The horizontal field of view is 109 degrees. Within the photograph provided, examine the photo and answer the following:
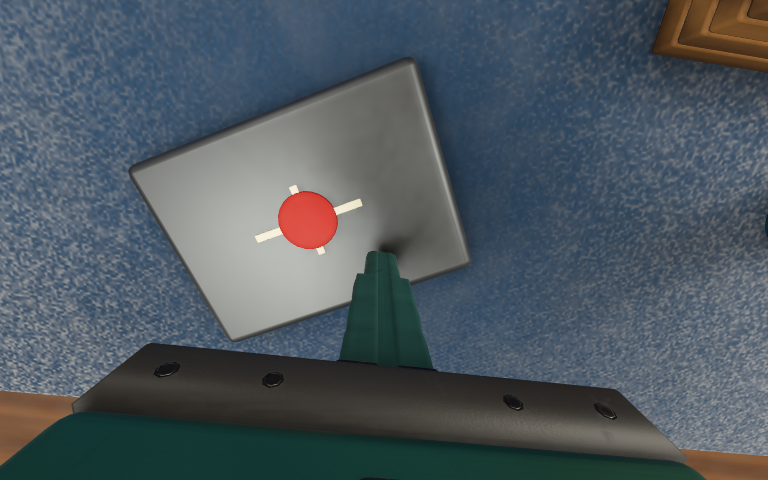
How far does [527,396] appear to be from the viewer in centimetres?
7.1

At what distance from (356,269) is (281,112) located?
123mm

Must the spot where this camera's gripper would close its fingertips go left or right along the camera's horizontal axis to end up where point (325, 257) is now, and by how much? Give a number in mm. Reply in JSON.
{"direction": "left", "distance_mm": 42}

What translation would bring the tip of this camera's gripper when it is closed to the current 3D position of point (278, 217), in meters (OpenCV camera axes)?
(-0.075, -0.037, -0.003)

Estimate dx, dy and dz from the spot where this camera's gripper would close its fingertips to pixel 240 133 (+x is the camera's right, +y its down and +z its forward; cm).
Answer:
(-9.5, -9.3, -1.8)

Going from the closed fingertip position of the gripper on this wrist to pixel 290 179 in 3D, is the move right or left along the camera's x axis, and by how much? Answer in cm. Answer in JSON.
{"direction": "left", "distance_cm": 6.4}

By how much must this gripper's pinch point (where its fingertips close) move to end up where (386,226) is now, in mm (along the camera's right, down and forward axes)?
(5, -30, 3)

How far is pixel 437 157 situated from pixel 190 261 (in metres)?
0.20

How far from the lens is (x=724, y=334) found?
10.69 inches

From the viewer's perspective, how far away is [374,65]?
0.20 metres

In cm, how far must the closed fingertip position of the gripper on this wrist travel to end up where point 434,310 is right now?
8.5

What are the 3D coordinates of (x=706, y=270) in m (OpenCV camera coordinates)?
(0.292, 0.028, 0.251)

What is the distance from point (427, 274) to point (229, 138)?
0.17 metres

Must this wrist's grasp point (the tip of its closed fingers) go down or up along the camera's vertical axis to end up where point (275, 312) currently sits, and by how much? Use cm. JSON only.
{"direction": "down", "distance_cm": 4.0}

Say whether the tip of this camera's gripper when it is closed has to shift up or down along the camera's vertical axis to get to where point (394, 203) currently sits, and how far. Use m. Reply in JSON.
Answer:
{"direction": "up", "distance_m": 0.047}

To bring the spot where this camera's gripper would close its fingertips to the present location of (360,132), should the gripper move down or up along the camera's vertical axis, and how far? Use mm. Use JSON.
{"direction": "up", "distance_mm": 94}

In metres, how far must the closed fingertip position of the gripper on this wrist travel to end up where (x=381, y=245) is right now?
0.02

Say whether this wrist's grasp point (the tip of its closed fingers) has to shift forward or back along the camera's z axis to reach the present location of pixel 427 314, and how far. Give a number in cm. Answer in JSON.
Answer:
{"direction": "forward", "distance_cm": 5.2}

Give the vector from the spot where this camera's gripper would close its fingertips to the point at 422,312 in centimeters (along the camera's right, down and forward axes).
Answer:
(3.9, 4.7, 5.1)

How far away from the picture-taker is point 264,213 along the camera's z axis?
8.09 inches
